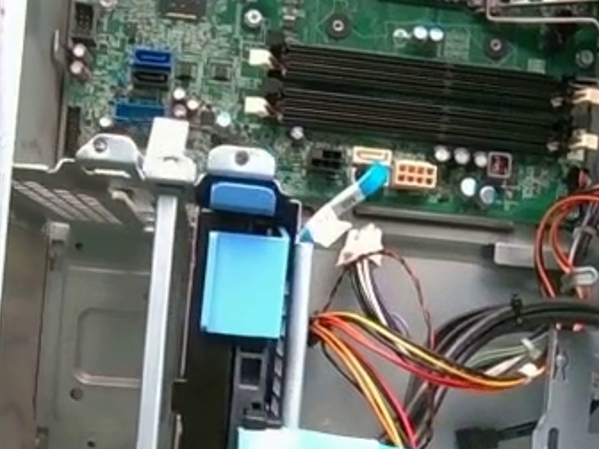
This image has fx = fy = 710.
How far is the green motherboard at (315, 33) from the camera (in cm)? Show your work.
Physical size ≈ 24.2 cm
Opposite edges: (73, 19), (595, 50)
Apparent size = √((595 - 73)² + (50 - 19)²) = 523 px
Distance from the camera = focal length × physical size / apparent size = 710 × 24.2 / 523 = 32.9 cm
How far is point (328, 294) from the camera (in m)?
0.337
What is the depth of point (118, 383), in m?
0.334
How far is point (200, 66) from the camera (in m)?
0.319
